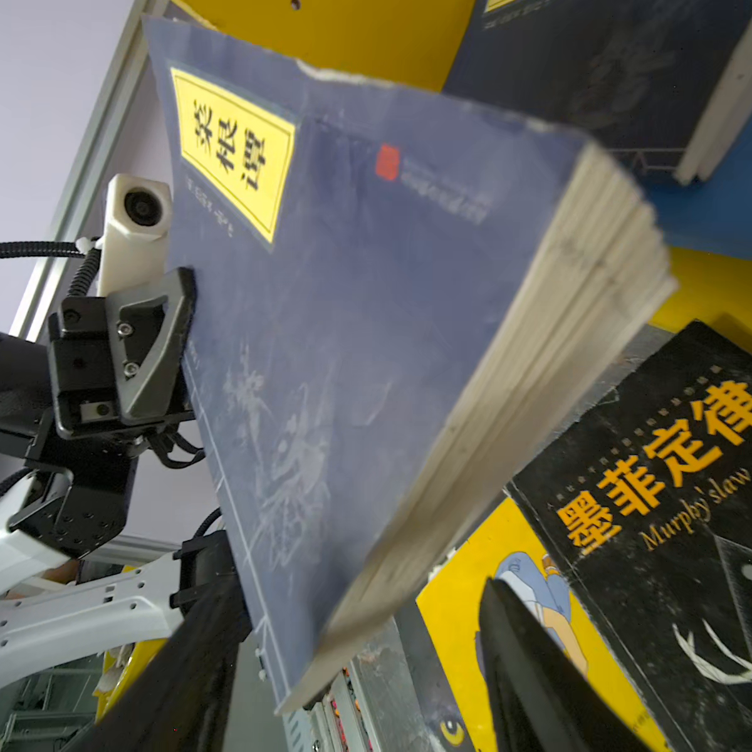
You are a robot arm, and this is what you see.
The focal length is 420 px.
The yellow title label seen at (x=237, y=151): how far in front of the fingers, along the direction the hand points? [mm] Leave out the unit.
86
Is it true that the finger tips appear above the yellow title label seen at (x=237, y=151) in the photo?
no
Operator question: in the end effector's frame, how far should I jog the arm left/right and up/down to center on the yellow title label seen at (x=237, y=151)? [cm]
left: 3.6 / up: 8.3
